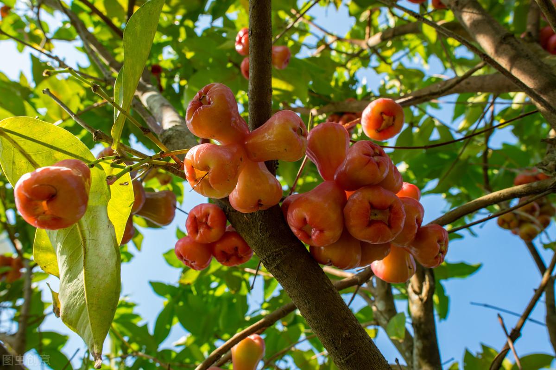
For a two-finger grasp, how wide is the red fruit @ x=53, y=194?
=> About 5 cm
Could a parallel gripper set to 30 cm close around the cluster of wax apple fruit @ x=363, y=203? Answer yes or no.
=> Yes
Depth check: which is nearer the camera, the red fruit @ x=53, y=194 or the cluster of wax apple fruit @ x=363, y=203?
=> The red fruit
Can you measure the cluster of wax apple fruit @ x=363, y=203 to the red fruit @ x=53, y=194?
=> About 23 cm
